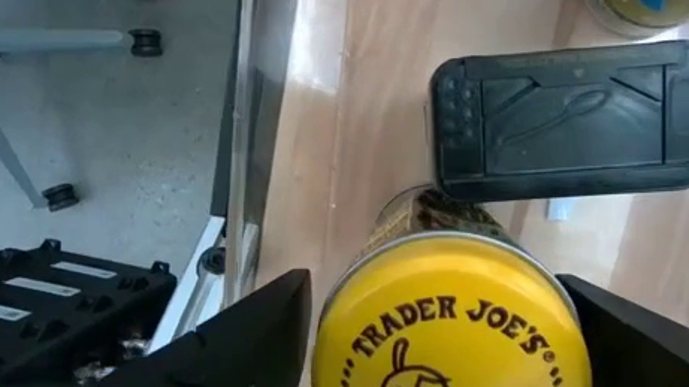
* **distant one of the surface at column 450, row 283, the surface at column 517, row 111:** the surface at column 517, row 111
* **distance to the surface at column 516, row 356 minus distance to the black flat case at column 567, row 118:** -1 inch
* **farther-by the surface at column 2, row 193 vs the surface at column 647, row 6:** 41 inches
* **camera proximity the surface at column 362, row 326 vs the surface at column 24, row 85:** the surface at column 362, row 326
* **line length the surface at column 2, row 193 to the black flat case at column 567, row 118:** 54 inches
